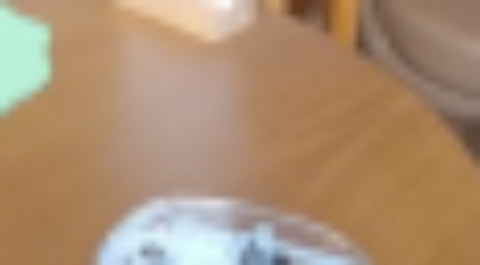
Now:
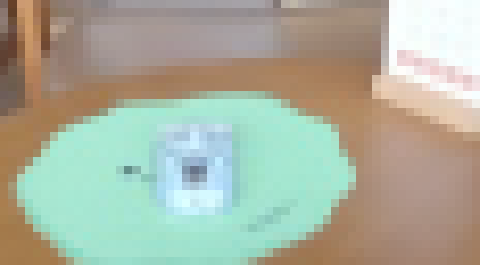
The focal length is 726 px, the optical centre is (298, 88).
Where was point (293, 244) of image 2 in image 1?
out of view
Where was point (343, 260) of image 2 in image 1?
out of view
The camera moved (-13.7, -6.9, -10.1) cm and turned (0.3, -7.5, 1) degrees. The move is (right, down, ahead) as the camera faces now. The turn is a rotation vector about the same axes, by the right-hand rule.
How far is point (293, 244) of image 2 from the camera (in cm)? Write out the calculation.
Match in image 1: out of view, so can't triangulate
Depth ≈ 48.0 cm
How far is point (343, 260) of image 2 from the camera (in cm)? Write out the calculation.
Match in image 1: out of view, so can't triangulate
Depth ≈ 46.8 cm
